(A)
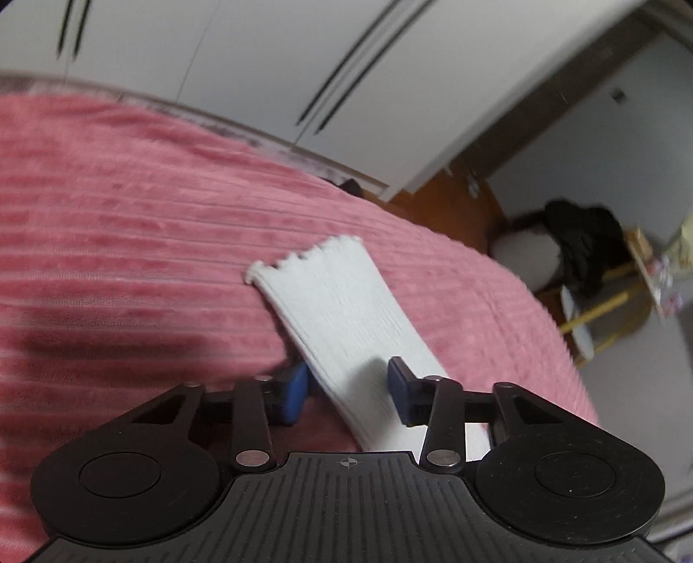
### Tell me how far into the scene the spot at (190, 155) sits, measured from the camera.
About 6.8 inches

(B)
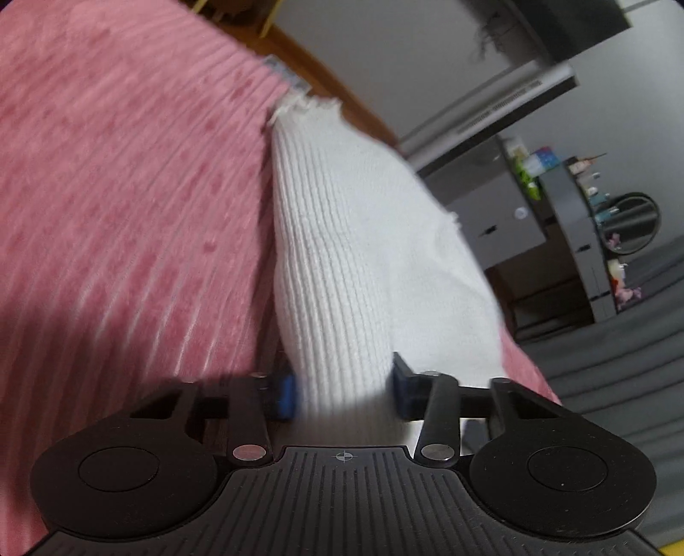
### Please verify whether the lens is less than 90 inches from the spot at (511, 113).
Yes

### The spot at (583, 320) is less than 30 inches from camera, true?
No

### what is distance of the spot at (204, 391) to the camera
About 3.5 inches

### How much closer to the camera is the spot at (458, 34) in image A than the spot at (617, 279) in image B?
26.2 inches

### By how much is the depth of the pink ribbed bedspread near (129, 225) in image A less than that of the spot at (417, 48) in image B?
39.3 inches

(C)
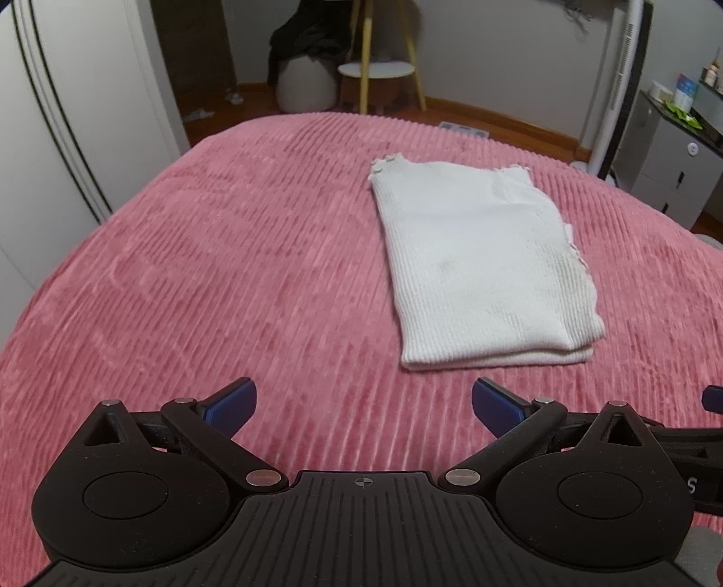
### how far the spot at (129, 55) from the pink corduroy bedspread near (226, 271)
About 46.1 inches

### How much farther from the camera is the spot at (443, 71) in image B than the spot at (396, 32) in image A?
21.5 inches

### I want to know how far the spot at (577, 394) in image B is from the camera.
About 49.4 inches

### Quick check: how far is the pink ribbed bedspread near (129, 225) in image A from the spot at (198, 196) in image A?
About 1.7 inches

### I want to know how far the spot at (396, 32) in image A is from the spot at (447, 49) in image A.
About 6.0 inches

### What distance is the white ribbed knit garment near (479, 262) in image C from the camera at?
About 11.4 inches

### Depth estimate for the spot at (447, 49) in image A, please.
About 26.6 inches

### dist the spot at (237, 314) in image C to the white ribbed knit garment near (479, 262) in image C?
About 9.5 inches

